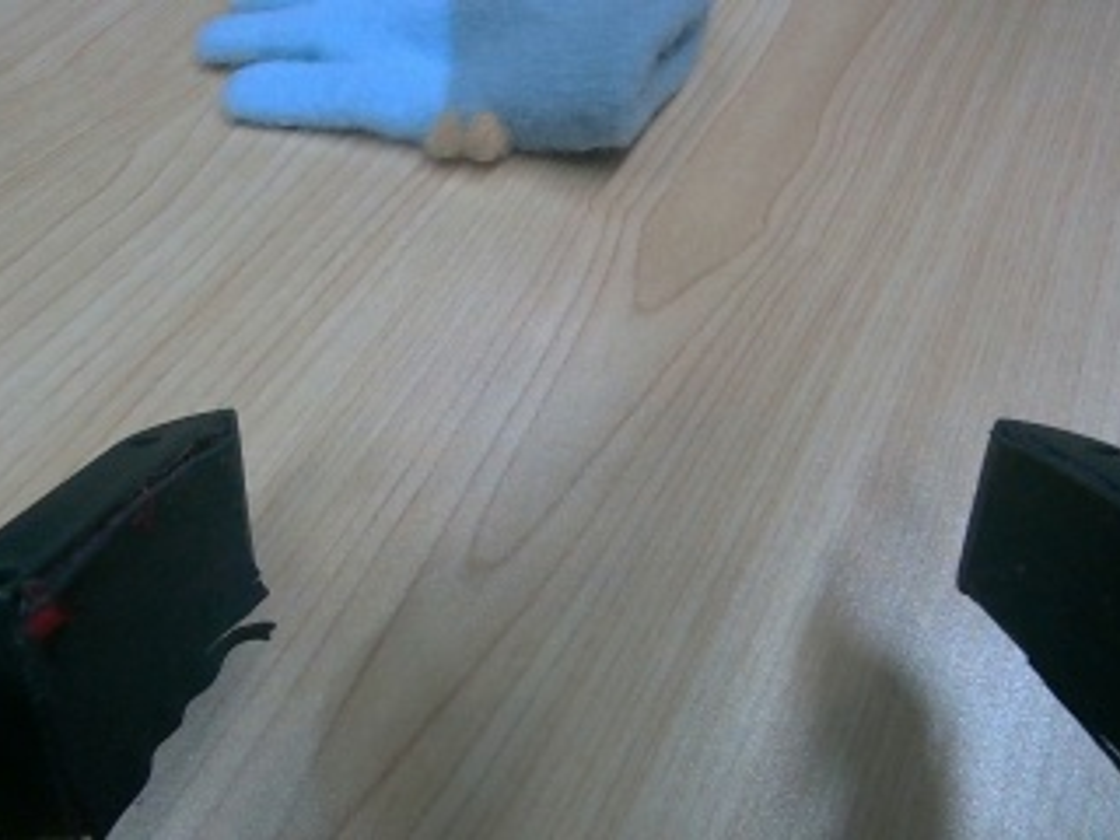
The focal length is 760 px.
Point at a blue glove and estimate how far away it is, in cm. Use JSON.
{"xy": [470, 78], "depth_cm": 16.9}
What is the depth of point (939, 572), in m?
0.113
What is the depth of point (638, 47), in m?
0.156
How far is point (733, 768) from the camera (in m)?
0.100
